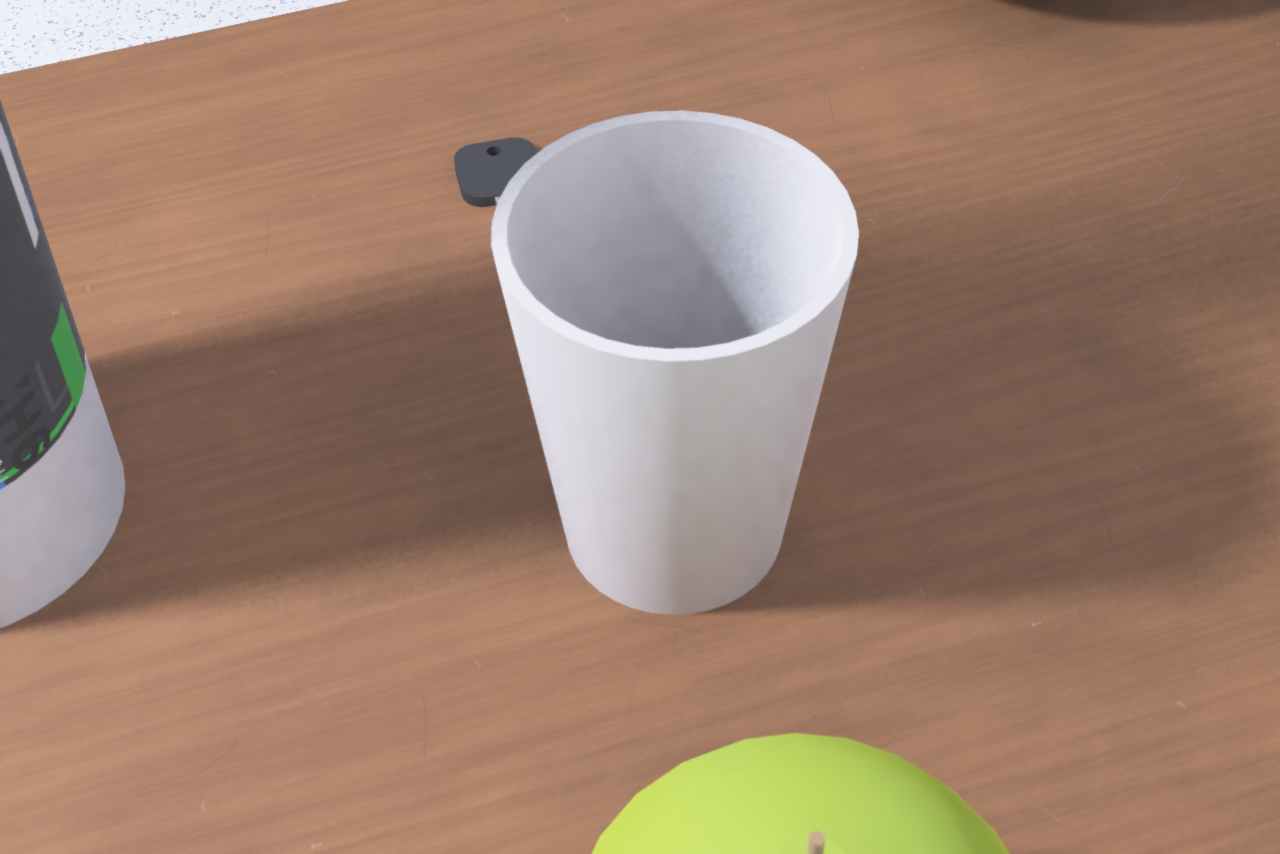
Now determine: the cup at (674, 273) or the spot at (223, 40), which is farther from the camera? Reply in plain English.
I think the spot at (223, 40).

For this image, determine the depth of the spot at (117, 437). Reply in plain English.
Maybe 45.5 cm.

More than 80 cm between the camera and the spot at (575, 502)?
No.

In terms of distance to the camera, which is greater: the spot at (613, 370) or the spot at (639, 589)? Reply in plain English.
The spot at (639, 589) is deeper.

